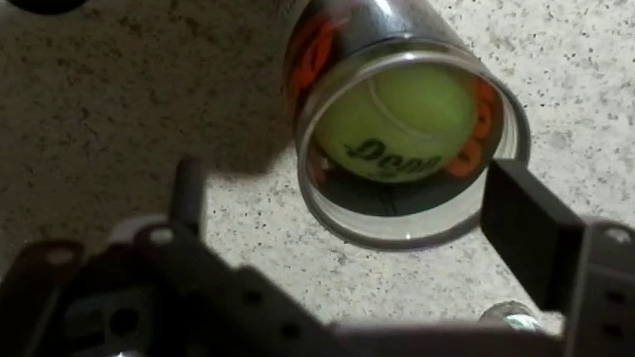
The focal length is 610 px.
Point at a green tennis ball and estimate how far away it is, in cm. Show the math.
Position in the image: (393, 130)
Opposite edges: (331, 157), (475, 91)
Size in pixels = √((475 - 331)² + (157 - 91)²) = 158 px
Physical size ≈ 5.5 cm
Distance from the camera = focal length · physical size / size in pixels = 610 · 5.5 / 158 = 21.2 cm
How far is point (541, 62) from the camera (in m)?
0.423
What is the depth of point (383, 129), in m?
0.219
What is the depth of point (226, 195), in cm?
48.0
